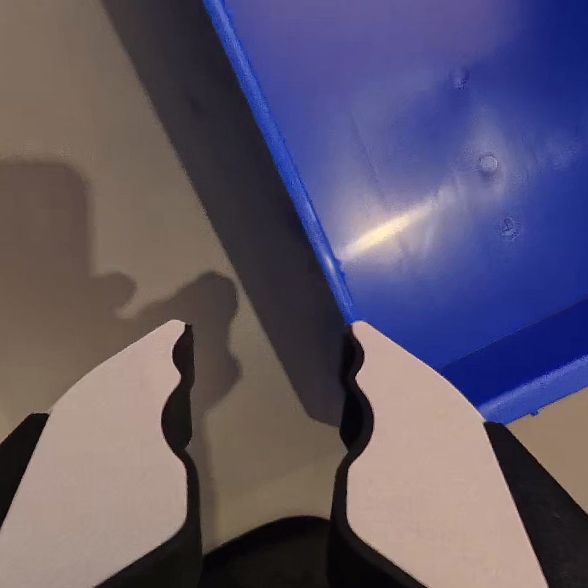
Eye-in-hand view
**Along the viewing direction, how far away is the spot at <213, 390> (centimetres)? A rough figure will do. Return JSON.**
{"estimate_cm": 26}

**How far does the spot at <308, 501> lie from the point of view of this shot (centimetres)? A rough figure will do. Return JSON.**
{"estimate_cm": 27}

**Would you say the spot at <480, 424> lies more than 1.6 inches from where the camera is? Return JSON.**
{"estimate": true}

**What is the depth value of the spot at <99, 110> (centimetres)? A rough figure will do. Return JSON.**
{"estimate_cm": 24}

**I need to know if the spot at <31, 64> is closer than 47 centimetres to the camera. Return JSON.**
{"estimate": true}

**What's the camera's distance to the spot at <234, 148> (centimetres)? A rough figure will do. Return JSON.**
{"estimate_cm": 25}

